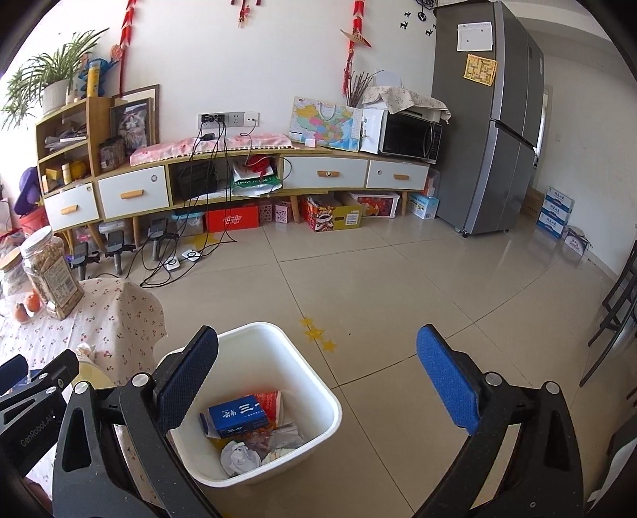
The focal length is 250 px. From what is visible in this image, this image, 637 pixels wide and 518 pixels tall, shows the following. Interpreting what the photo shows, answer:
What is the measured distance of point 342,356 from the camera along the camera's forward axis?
65.5 centimetres

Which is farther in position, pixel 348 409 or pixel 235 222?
pixel 235 222

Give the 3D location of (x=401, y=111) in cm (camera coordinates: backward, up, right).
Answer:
(-110.7, 81.2, 45.2)

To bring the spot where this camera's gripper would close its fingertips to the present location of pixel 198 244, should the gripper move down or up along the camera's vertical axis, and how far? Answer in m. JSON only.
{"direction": "up", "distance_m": 0.115}

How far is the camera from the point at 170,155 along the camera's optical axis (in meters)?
0.891

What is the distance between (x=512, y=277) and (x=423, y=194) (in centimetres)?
83.7

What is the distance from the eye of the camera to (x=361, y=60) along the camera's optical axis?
111.9 centimetres

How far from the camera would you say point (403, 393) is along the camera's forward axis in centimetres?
55.4

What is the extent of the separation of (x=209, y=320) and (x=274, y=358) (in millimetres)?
405

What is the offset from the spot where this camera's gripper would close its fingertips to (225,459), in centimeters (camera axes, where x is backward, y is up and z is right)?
(-17.6, -31.6, -16.8)

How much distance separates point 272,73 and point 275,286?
1.127 metres

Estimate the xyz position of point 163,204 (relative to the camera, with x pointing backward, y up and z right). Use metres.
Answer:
(-0.948, 0.257, -0.713)

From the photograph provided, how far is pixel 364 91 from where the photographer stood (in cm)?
119.1

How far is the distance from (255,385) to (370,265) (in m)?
0.747

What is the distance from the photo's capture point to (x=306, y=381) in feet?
1.104

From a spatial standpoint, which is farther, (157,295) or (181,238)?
(181,238)

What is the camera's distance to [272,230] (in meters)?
1.249

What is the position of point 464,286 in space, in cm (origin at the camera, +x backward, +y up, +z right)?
(-97.5, -11.7, 66.0)

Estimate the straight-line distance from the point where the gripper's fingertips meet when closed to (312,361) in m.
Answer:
0.556

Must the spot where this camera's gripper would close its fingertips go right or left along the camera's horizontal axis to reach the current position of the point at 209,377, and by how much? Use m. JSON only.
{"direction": "left", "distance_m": 0.194}

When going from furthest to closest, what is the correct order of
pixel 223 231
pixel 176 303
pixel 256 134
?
pixel 223 231 > pixel 256 134 > pixel 176 303

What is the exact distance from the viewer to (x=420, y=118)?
1.157 meters

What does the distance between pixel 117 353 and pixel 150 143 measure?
1.210 m

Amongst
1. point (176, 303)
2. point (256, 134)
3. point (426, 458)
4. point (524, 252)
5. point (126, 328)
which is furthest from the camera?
point (524, 252)

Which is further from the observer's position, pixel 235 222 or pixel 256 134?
pixel 235 222

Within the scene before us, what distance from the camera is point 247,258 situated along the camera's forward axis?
102.1cm

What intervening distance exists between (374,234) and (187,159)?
3.328ft
